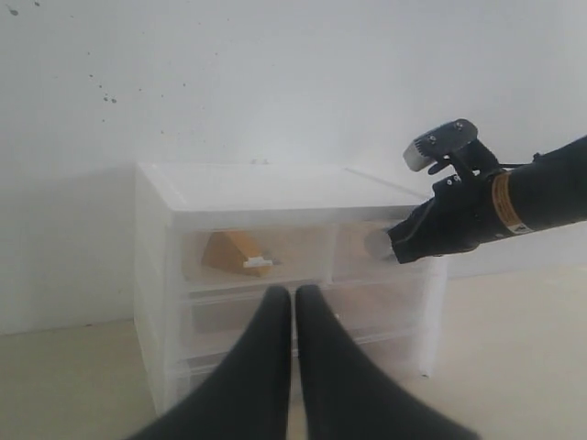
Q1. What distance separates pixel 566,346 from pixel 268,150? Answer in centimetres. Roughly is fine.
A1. about 51 centimetres

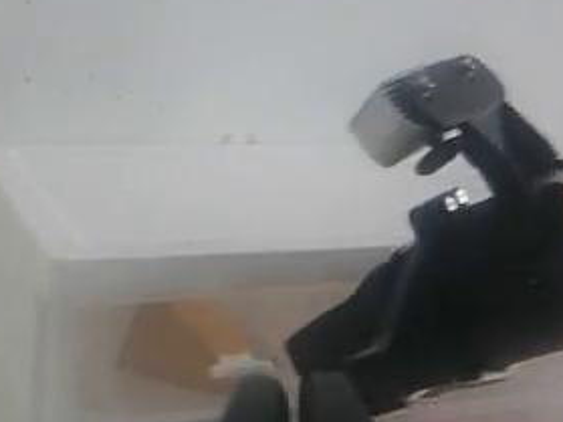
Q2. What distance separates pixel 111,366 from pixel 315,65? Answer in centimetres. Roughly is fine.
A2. about 30 centimetres

